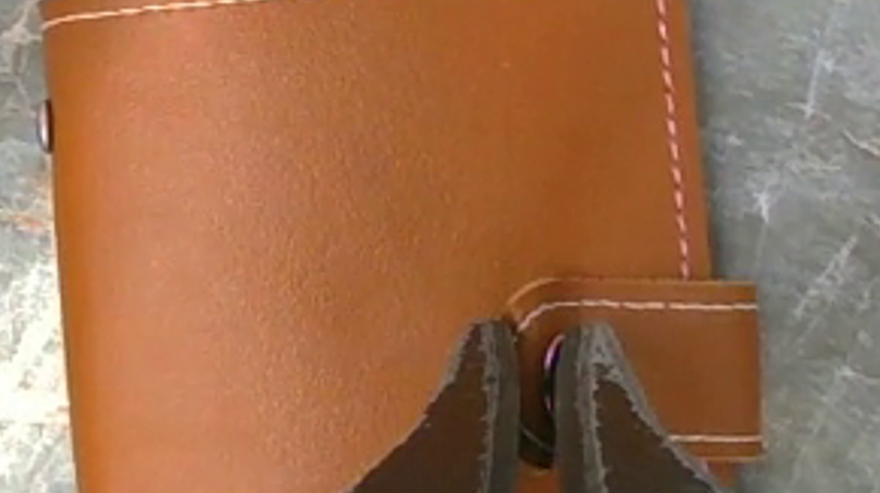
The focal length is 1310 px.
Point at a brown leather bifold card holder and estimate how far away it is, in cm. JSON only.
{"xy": [379, 152], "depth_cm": 15.7}
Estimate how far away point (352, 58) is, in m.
0.157
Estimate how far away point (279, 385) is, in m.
0.157
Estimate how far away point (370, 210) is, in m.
0.157
